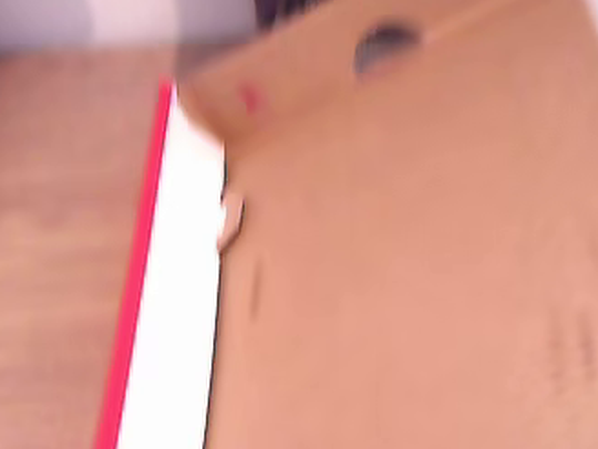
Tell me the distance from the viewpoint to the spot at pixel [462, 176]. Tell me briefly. Depth: 33.9 cm.
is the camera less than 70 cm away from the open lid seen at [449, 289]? Yes.
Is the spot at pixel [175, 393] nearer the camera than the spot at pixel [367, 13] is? Yes.
